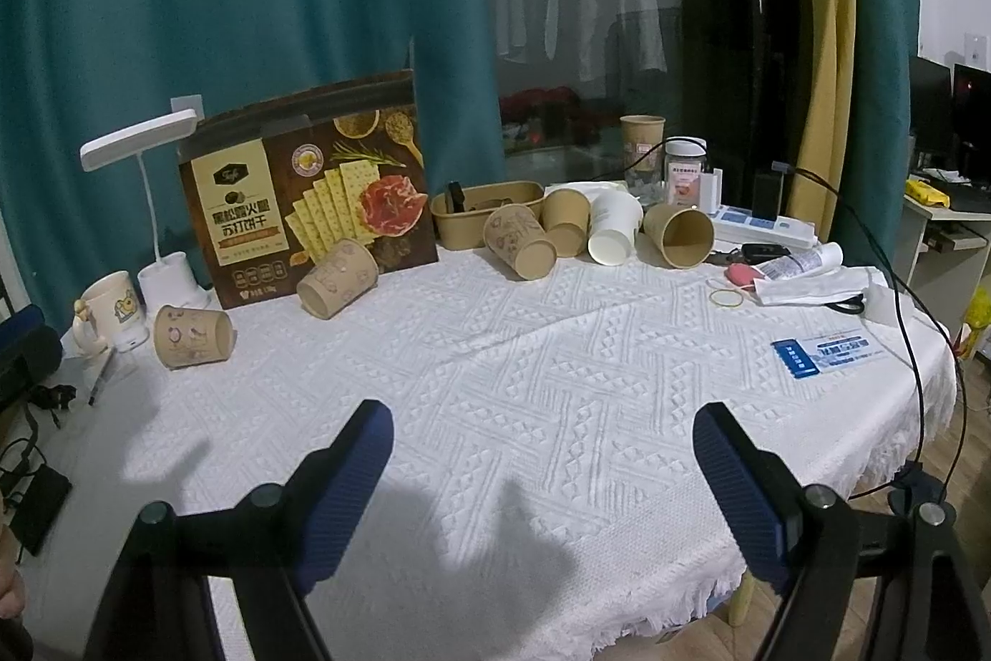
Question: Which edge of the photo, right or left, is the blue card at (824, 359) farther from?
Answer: left

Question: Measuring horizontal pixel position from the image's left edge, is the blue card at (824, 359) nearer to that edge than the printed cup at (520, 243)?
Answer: no

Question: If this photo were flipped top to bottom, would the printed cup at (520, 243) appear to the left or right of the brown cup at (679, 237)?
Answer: left

